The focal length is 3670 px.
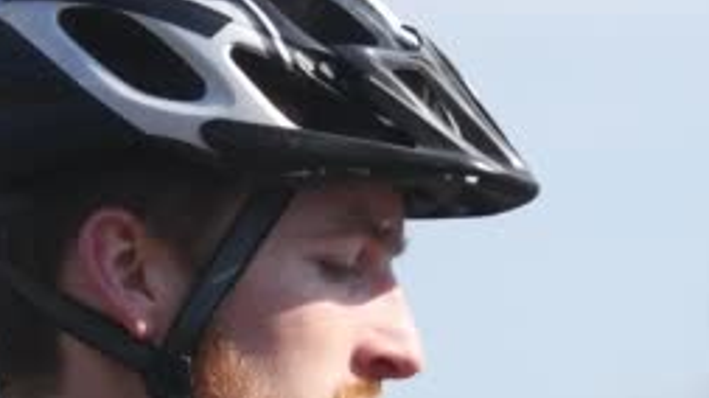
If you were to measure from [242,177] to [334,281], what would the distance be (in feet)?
0.62

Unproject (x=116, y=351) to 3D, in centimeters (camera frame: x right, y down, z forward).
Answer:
(-32, 21, 496)

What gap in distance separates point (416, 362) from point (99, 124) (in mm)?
543

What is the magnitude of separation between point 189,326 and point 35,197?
31 cm

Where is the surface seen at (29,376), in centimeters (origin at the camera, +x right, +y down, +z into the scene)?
(-44, 24, 505)

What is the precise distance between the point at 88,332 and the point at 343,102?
1.55 ft

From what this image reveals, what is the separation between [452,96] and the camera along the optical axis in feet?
17.1

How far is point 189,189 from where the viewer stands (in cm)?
500

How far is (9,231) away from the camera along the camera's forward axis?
16.7ft

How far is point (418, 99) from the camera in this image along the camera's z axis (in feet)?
16.8

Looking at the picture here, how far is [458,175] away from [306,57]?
0.27m

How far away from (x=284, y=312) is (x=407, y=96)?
0.36 metres

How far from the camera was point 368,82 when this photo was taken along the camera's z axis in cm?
506

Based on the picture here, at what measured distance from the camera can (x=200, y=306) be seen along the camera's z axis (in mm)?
4944

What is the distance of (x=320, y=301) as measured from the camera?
196 inches

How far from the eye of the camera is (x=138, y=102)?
497cm

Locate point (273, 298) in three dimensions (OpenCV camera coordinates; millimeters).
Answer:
(-109, 134, 4967)

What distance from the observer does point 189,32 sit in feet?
16.6
